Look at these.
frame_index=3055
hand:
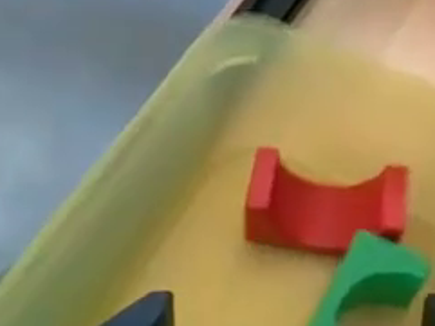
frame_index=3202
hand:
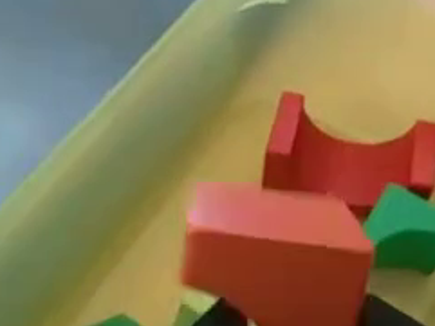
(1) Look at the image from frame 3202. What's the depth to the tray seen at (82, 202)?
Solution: 17.9 cm
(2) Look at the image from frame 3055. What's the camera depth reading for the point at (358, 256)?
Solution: 20.3 cm
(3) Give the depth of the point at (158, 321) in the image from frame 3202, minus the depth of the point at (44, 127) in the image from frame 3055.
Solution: -112.6 cm
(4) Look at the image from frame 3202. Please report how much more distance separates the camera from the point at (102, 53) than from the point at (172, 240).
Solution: 116.9 cm
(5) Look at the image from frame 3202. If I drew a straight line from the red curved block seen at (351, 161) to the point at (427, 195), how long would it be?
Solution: 3.3 cm
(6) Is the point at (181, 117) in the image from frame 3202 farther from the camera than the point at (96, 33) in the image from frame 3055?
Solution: no
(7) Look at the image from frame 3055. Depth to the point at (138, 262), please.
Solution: 23.1 cm
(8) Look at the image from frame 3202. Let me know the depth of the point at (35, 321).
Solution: 18.3 cm
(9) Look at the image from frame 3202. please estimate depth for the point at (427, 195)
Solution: 19.9 cm
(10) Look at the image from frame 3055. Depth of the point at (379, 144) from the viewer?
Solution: 23.1 cm
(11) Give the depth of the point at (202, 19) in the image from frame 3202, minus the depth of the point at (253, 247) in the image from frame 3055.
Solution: -3.6 cm
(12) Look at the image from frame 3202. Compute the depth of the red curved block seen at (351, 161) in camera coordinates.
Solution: 22.1 cm
